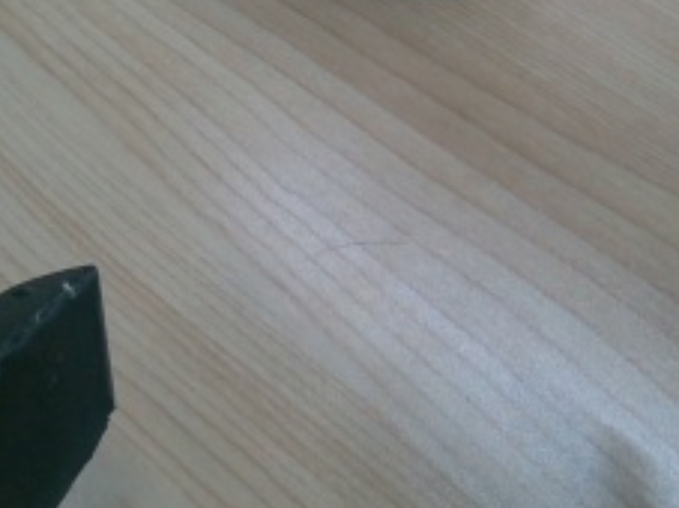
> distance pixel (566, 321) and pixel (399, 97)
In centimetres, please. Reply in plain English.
The distance from pixel (566, 321) to pixel (399, 97) is 7.6 centimetres.
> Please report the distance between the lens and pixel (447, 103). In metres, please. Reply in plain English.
The distance between the lens and pixel (447, 103) is 0.173 metres.
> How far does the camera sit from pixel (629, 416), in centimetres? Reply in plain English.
The camera is separated from pixel (629, 416) by 12.7 centimetres.
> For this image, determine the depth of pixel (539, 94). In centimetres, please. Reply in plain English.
Pixel (539, 94) appears at a camera distance of 17.0 centimetres.
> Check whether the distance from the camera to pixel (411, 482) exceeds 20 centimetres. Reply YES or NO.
NO
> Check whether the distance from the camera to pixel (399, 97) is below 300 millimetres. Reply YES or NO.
YES
